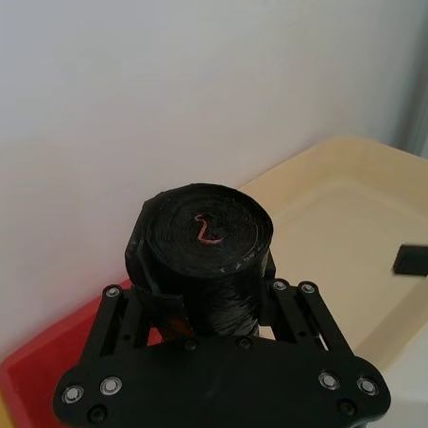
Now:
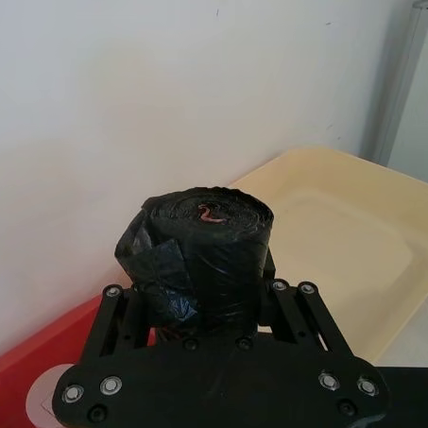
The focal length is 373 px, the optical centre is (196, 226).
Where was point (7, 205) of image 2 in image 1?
[64, 184]
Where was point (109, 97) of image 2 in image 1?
[157, 84]
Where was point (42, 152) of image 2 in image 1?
[97, 135]
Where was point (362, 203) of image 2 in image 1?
[395, 194]
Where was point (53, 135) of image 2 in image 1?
[107, 119]
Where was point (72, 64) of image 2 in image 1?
[126, 52]
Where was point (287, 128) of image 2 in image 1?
[321, 118]
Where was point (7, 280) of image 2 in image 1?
[61, 254]
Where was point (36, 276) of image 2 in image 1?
[86, 252]
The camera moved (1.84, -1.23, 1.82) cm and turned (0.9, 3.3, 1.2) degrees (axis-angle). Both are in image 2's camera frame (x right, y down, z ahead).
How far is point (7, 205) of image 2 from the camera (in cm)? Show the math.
In image 1: (64, 184)
Lens distortion: small
Corrected for the turn = (64, 184) rotated by (-0.9, -3.3, -1.2) degrees = (39, 192)
Shift in x = 39 - 7 = 32 px
Pixels from centre = 39 - 196 = -157 px
Depth = (focal length * move right - pixels from centre * move ahead) / shift = (373 * 1.84 - (-157) * 1.82) / 32 = (686.32 - (-285.74)) / 32 = 972.06 / 32 = 30.4 cm
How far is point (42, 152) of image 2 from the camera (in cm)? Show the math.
In image 1: (97, 135)
Lens distortion: small
Corrected for the turn = (97, 135) rotated by (-0.9, -3.3, -1.2) degrees = (72, 142)
Shift in x = 72 - 42 = 30 px
Pixels from centre = 72 - 196 = -124 px
Depth = (focal length * move right - pixels from centre * move ahead) / shift = (373 * 1.84 - (-124) * 1.82) / 30 = (686.32 - (-225.68)) / 30 = 912 / 30 = 30.4 cm
